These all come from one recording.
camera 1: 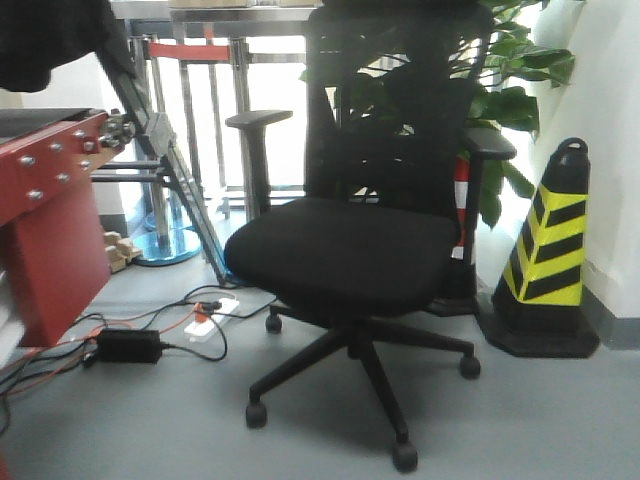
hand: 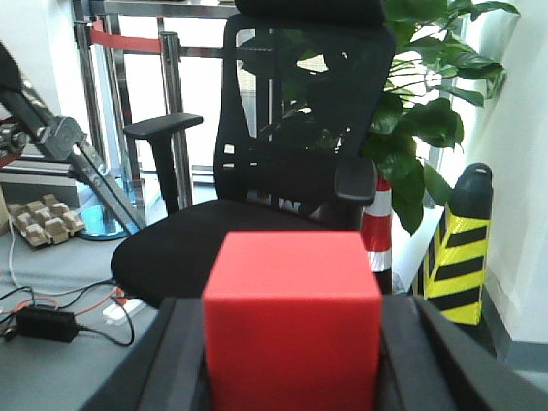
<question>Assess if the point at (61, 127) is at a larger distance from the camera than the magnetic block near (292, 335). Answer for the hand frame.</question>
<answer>yes</answer>
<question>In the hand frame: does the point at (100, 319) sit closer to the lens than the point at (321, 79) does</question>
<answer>no</answer>
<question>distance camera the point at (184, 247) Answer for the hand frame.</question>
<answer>4 feet</answer>
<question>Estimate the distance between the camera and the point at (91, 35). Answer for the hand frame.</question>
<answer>6 feet</answer>
